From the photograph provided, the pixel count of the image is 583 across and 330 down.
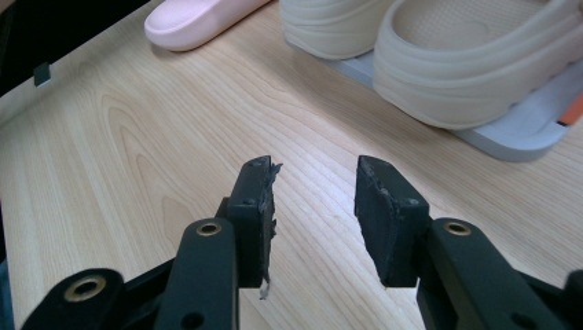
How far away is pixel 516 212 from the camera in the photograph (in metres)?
0.16

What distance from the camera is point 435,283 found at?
68 mm

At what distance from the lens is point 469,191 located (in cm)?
17.3

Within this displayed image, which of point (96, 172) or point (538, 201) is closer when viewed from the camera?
point (538, 201)

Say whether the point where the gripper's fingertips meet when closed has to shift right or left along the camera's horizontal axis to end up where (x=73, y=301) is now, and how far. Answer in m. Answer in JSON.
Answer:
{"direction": "left", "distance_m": 0.047}

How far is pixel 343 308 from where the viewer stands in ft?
0.52

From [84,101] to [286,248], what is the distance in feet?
0.97

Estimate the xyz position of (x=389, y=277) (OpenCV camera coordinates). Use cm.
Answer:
(2.7, 3.0, 8.0)

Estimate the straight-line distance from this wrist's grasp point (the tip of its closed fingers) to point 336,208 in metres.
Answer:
0.08

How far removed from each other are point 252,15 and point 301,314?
30.8 centimetres

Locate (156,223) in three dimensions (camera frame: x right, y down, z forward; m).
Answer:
(-0.098, 0.043, 0.217)

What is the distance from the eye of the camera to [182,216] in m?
0.21

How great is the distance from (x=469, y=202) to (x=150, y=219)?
213mm

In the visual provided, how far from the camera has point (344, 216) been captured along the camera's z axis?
0.605 feet

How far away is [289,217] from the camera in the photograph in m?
0.19

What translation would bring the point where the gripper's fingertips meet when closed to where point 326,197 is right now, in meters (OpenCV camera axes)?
(0.014, 0.015, 0.082)

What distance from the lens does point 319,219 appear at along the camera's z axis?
0.615 feet

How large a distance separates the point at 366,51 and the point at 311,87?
5.2 centimetres

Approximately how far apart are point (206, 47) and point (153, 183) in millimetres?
168

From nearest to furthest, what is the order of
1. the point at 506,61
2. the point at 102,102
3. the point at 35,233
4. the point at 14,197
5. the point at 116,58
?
1. the point at 506,61
2. the point at 35,233
3. the point at 14,197
4. the point at 102,102
5. the point at 116,58

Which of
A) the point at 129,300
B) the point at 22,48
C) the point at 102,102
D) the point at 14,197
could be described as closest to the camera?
the point at 129,300

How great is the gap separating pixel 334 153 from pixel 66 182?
240mm

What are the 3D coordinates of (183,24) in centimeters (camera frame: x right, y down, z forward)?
(-11.2, -14.7, 31.1)

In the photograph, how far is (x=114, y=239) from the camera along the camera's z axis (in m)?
0.22

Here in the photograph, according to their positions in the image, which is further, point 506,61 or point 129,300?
point 506,61

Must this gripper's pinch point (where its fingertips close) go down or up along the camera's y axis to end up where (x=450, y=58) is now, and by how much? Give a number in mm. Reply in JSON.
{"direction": "up", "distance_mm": 59}
